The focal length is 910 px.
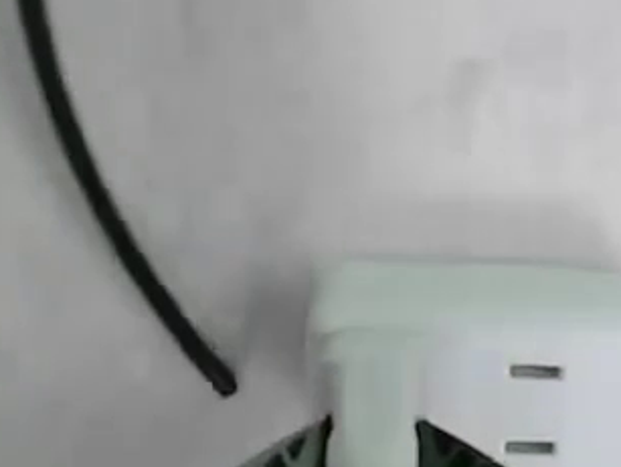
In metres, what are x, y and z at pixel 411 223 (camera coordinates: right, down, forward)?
(0.013, -0.001, 0.116)

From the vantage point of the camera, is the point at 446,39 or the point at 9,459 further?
the point at 9,459

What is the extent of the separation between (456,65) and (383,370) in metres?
0.041

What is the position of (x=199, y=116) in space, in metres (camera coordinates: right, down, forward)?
(-0.013, -0.014, 0.114)

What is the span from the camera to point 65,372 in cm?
13.1

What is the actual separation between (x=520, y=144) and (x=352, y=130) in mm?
21

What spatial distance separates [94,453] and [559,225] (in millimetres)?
74

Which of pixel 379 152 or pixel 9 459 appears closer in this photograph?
pixel 379 152

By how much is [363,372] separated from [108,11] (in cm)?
5.5

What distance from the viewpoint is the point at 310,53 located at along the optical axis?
0.110 metres

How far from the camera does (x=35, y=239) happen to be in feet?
0.407

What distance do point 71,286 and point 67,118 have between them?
2.3 cm

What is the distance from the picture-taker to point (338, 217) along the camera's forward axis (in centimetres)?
11.7

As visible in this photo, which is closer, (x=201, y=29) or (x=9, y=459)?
(x=201, y=29)

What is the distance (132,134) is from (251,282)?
2.4 centimetres

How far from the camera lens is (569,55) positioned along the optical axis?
0.352ft

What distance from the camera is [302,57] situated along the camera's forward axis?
11.0 centimetres

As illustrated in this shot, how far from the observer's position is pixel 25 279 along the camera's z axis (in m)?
0.127

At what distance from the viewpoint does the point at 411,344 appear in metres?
0.123

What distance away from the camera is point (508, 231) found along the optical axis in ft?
0.381

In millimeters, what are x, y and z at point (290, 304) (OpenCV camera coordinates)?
(-3, 10, 123)
